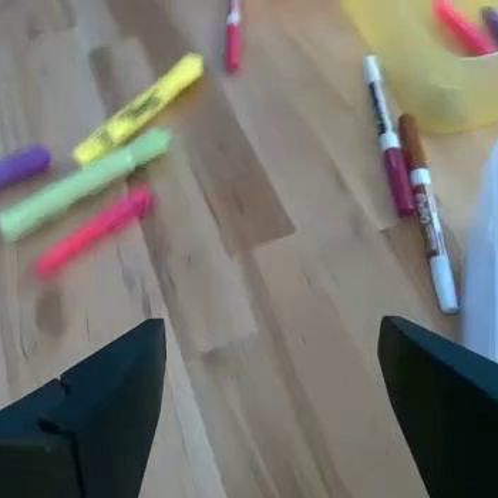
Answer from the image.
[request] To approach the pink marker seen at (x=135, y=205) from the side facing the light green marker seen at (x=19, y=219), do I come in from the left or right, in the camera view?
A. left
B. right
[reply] A
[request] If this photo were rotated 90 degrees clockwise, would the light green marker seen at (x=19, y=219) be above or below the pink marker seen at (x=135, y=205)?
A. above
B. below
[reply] A
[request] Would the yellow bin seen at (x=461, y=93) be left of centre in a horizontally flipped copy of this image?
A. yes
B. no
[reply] A
